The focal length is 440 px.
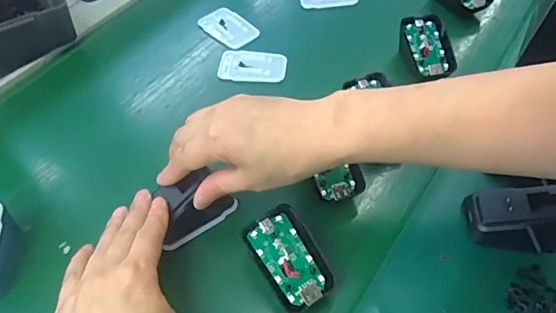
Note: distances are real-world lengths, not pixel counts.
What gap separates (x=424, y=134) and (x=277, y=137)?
0.289 ft

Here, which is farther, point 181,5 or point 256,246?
point 181,5

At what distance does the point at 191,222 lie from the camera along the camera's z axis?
355 mm

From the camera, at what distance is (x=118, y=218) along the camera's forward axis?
0.335 meters

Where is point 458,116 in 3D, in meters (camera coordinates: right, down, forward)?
(0.104, -0.023, 0.256)

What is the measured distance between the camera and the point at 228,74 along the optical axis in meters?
0.456

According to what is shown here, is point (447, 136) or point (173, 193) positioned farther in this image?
point (173, 193)

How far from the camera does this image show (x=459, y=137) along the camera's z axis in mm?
262

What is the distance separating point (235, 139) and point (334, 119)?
2.53 inches

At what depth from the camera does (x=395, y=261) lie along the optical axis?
1.064ft

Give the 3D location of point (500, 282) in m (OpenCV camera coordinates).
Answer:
(0.161, 0.091, 0.319)

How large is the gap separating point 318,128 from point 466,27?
1.112ft

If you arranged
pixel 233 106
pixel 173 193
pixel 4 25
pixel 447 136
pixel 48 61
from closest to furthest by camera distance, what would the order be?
pixel 447 136
pixel 233 106
pixel 173 193
pixel 4 25
pixel 48 61

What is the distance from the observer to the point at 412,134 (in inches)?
10.32

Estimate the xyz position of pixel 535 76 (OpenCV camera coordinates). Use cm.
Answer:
(15.0, -4.6, 25.7)

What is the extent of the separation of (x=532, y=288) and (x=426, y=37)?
0.836 ft

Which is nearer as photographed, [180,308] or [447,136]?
[447,136]

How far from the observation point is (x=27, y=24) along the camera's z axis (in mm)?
440

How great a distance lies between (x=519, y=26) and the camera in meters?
0.506

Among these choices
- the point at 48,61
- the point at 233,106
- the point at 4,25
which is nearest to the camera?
the point at 233,106

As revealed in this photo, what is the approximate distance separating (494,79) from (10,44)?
1.435 ft

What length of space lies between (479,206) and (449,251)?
0.041 m

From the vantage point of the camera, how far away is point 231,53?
47.4cm
